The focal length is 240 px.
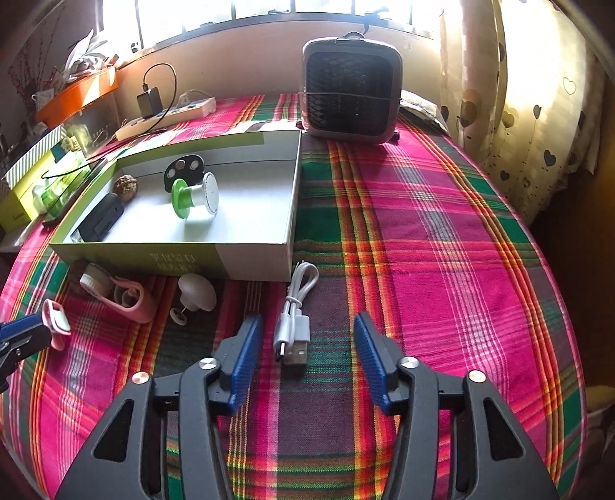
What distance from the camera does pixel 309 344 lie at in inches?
4.71

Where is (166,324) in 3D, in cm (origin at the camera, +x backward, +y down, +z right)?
(-12.5, 4.1, -8.6)

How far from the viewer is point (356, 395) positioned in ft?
0.334

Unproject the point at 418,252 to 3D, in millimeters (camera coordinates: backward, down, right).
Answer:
(-156, -4, 81)

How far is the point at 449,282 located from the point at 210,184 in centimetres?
19.0

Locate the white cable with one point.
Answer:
(296, 319)

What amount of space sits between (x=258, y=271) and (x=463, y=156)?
33.4 centimetres

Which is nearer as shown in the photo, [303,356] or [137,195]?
[303,356]

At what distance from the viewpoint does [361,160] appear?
9.26 inches

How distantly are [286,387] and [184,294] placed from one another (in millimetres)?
72

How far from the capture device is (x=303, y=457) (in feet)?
0.270

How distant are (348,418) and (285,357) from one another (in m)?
0.045

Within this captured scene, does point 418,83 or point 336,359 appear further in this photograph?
point 418,83

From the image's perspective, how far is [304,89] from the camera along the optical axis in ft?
0.719

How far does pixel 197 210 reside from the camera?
18.5cm

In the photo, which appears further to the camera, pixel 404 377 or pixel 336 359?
pixel 336 359

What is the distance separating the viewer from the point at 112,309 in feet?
0.419

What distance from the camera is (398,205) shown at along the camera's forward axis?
0.617 ft

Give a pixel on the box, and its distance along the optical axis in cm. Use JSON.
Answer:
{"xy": [253, 258], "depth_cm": 12.4}
